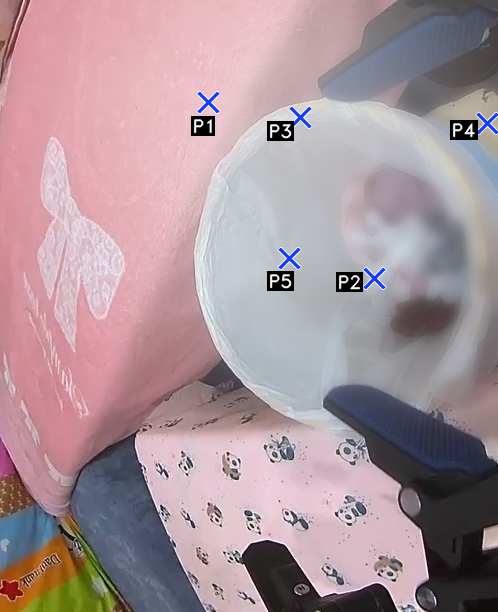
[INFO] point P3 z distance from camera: 10 in
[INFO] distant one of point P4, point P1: point P4
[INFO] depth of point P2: 17 in
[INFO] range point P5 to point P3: 7 in
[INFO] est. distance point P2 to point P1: 10 in
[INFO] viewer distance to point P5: 16 in
